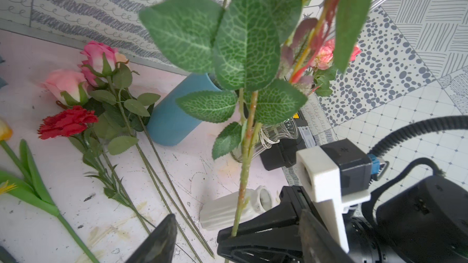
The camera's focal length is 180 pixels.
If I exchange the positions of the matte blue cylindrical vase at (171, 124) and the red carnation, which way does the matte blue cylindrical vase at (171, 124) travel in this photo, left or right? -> left
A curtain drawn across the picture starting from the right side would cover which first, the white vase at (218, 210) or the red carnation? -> the white vase
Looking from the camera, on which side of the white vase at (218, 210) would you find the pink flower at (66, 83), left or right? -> left
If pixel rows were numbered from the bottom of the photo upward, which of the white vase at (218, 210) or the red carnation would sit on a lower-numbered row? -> the white vase
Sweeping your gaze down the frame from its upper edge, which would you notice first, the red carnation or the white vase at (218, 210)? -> the red carnation
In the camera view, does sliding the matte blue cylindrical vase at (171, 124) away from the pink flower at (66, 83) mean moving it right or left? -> right
